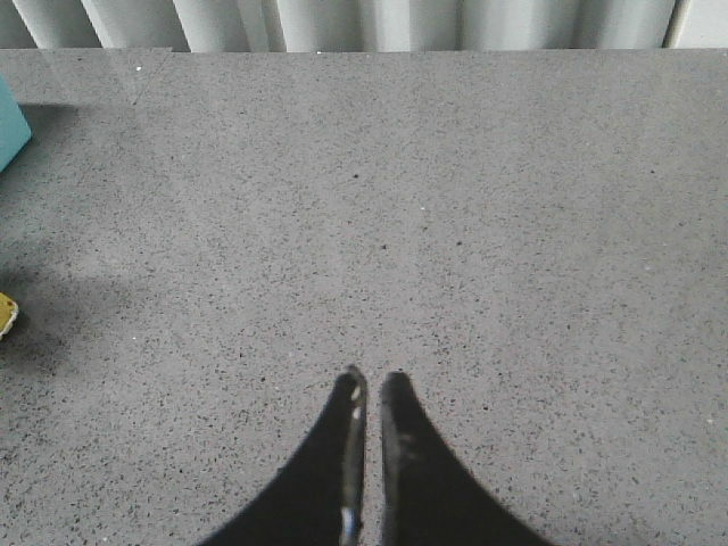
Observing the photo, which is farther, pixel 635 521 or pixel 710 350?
pixel 710 350

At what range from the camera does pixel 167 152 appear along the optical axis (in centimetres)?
54.4

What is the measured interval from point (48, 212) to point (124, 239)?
0.291ft

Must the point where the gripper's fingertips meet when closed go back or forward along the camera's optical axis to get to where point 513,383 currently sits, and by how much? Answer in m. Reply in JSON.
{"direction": "forward", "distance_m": 0.238}

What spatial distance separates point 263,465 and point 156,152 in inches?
13.41

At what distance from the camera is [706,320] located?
37.2 centimetres

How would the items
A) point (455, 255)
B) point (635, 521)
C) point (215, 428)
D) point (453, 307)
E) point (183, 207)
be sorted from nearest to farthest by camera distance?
point (635, 521) < point (215, 428) < point (453, 307) < point (455, 255) < point (183, 207)

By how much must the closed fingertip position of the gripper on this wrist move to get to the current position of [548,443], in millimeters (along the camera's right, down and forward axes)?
(105, 75, 212)

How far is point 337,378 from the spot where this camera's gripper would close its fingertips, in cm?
25.3

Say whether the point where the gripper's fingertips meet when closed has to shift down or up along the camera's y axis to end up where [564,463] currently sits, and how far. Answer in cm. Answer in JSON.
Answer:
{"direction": "down", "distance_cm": 8.4}

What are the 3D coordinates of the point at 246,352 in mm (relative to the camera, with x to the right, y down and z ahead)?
(-85, 64, 388)

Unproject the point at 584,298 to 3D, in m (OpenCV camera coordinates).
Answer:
(0.151, 0.027, 0.392)

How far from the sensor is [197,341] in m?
0.40

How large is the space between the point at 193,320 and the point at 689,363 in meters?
0.34

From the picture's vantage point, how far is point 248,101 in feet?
1.93

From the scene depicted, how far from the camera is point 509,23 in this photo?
598 mm

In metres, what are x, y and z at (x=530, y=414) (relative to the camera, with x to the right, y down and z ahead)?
(0.099, 0.094, 0.342)

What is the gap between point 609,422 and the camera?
334 millimetres

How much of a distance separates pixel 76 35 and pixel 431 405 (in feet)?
2.12

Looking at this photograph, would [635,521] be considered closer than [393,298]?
Yes

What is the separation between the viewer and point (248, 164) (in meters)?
0.52

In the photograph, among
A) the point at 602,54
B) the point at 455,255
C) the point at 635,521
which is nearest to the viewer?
the point at 635,521

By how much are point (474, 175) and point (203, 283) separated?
0.24 meters

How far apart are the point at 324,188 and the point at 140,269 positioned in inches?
6.53

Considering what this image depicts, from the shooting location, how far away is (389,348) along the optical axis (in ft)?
1.25

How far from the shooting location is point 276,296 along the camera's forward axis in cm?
41.8
